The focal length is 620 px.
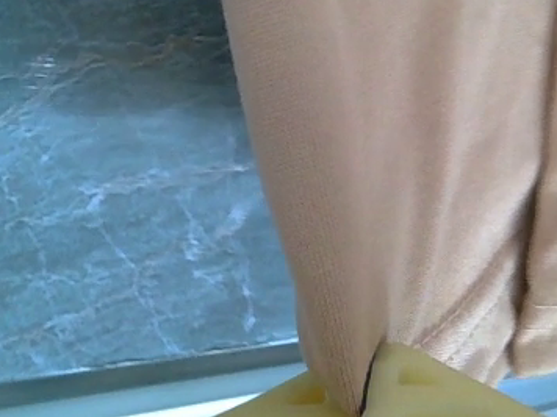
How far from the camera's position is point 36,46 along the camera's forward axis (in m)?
0.114

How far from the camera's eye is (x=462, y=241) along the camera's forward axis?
0.576 ft

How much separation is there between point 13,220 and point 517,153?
129 millimetres

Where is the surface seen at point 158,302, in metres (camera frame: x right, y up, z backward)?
(-0.029, -0.023, -0.160)

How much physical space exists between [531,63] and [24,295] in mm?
138

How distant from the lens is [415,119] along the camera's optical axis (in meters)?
0.147

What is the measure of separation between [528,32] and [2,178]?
4.98 inches

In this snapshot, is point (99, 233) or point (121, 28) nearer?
point (121, 28)

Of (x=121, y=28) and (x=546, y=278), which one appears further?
(x=546, y=278)

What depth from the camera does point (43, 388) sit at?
16.6 centimetres

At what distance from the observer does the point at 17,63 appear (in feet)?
0.376

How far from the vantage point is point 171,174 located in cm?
13.8

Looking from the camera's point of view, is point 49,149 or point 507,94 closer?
point 49,149

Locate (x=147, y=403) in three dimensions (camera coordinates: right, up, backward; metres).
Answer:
(-0.036, -0.054, -0.181)

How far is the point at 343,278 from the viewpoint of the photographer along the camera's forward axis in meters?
0.087

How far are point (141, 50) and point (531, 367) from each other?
170 mm

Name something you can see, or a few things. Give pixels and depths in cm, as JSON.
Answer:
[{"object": "orange cloth", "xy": [487, 44], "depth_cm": 14.5}]

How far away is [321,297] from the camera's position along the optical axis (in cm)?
8.6
